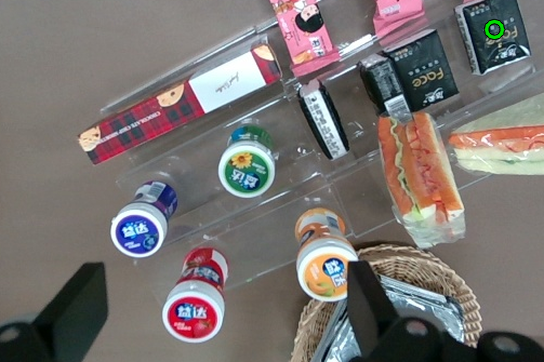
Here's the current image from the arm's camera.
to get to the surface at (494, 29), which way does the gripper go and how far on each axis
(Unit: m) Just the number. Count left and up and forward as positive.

(-0.246, 0.112, 0.277)

